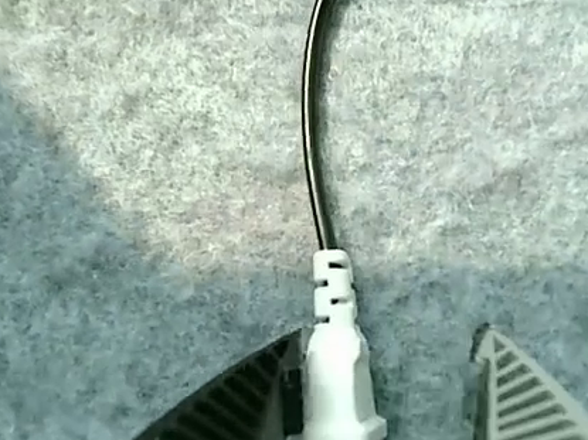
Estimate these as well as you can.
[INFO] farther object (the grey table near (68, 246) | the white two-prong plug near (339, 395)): grey table
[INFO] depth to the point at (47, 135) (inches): 6.0
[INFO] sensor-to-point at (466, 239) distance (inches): 5.0
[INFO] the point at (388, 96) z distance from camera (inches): 5.3
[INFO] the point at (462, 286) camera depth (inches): 5.0
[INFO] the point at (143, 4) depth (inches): 5.9
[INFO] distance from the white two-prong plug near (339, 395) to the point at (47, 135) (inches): 3.6
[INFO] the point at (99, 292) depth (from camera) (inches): 5.6
